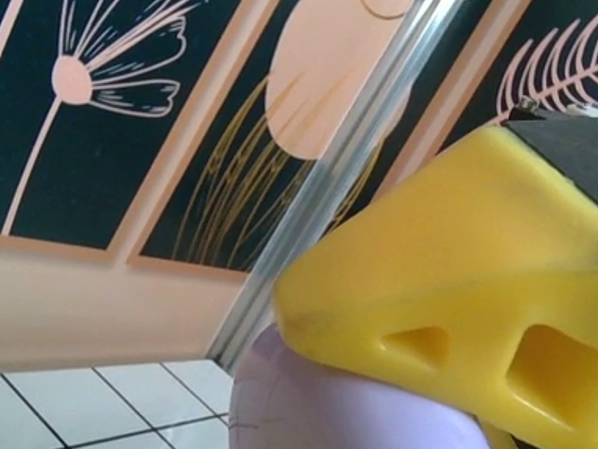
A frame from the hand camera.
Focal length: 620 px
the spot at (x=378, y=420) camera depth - 6 centimeters
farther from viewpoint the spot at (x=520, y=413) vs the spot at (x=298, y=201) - The spot at (x=298, y=201)
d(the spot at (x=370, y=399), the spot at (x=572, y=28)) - 76 centimeters
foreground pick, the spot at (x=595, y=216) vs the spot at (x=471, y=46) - The spot at (x=595, y=216)
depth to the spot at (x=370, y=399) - 6 centimeters
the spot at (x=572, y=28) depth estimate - 71 centimeters
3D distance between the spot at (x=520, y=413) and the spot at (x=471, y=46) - 77 centimeters
